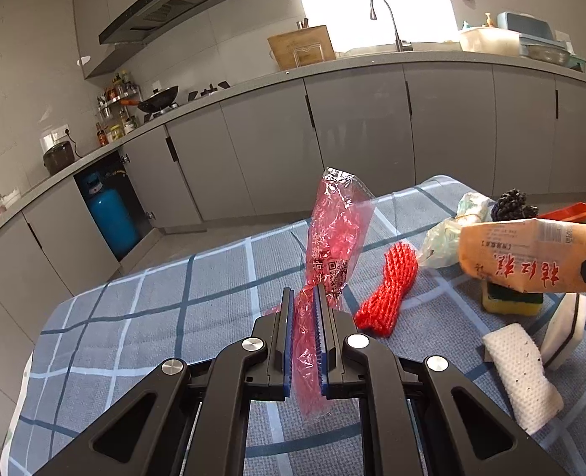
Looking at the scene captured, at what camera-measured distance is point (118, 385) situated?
22.8cm

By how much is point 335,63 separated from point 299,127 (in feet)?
1.100

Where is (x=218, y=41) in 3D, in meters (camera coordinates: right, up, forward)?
(-0.525, 1.339, 1.356)

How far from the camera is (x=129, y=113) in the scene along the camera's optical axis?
69.27 inches

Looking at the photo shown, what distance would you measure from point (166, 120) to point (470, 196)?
143.9cm

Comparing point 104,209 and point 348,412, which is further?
point 104,209

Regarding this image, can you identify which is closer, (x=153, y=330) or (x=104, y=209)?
(x=153, y=330)

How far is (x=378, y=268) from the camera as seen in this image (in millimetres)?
301

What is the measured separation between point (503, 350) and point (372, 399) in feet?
0.597

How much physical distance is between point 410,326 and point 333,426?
0.121 metres

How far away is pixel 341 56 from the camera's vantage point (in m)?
1.275

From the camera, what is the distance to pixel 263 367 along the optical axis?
75mm

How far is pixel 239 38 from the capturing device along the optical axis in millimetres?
1321

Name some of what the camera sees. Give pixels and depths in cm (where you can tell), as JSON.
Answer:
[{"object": "orange wrapper", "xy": [530, 255]}, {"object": "red plastic wrapper", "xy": [337, 229], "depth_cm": 14.1}]

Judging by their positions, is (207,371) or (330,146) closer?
(207,371)

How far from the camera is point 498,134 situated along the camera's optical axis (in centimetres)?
83.2

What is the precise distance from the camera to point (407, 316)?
0.236 metres

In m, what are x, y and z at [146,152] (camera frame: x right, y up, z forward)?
(-0.905, 0.516, 1.358)
